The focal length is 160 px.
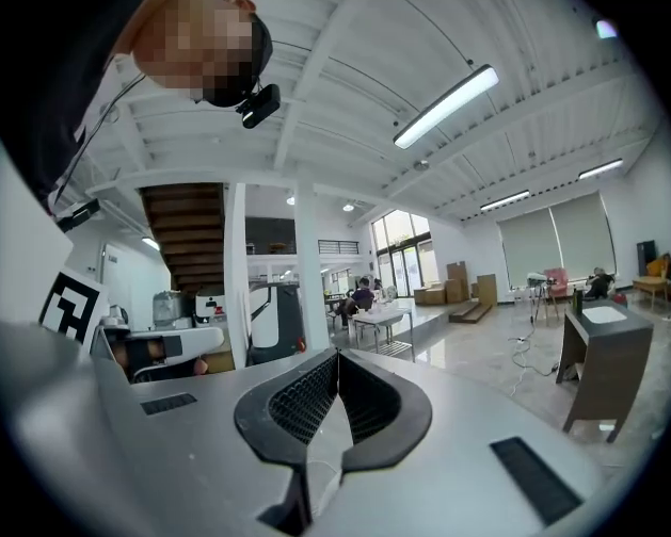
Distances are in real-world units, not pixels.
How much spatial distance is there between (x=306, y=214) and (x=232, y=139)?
1222 millimetres

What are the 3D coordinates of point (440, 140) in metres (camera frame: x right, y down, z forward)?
(1.318, -1.642, 1.511)

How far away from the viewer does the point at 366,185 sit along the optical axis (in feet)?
7.94

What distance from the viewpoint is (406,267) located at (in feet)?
18.70

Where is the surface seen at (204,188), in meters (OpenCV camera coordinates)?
(-1.718, -1.062, 1.648)

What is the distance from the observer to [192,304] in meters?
2.04

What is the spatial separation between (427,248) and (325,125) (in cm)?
504.1

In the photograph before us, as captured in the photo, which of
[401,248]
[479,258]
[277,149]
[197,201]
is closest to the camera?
[277,149]

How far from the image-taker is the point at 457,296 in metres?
4.11

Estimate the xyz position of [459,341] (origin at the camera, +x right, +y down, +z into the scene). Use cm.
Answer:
(212.8, 125.1, 221.3)

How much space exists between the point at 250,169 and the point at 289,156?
1.743ft

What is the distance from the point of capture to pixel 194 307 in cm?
204.3

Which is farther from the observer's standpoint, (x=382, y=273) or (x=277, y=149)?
(x=382, y=273)

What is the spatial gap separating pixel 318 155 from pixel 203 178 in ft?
4.70

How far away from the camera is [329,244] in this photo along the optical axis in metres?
6.49

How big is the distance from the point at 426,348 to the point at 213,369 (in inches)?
116.98

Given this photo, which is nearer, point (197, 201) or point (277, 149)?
point (277, 149)

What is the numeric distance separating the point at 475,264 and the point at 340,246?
488.8 centimetres

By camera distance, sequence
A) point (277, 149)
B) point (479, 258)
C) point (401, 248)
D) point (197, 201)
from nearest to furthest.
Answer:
1. point (277, 149)
2. point (197, 201)
3. point (479, 258)
4. point (401, 248)

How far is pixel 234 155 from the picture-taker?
1.49m

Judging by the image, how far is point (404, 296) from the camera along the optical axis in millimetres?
5835

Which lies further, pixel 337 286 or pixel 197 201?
pixel 337 286

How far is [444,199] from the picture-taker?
10.037 feet
